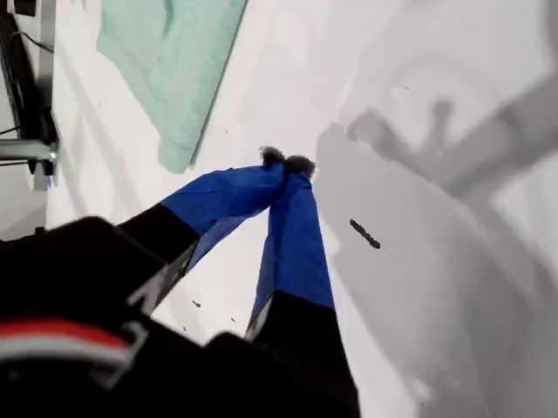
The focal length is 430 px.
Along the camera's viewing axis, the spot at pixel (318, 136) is 16.9 cm out.
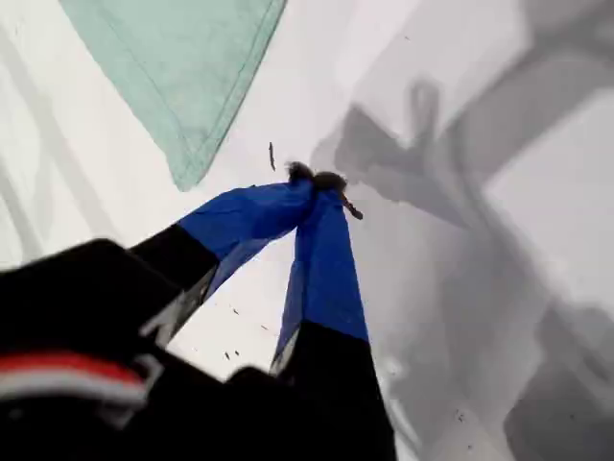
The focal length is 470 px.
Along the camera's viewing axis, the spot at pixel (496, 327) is 13.1 cm out.
